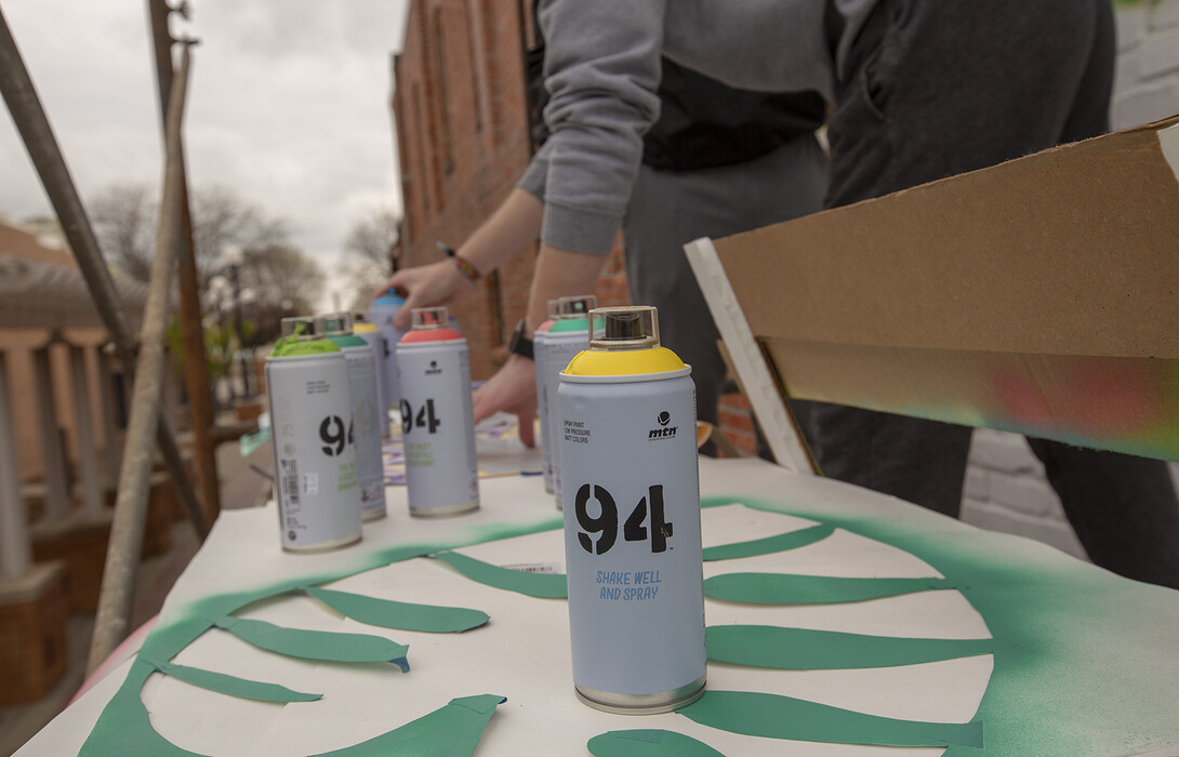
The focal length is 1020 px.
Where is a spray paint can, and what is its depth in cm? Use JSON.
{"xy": [631, 520], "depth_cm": 53.6}
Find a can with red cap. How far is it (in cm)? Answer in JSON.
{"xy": [436, 416], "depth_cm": 86.7}
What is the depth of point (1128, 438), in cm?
65.6
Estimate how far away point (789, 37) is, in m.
0.954
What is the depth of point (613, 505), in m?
0.536
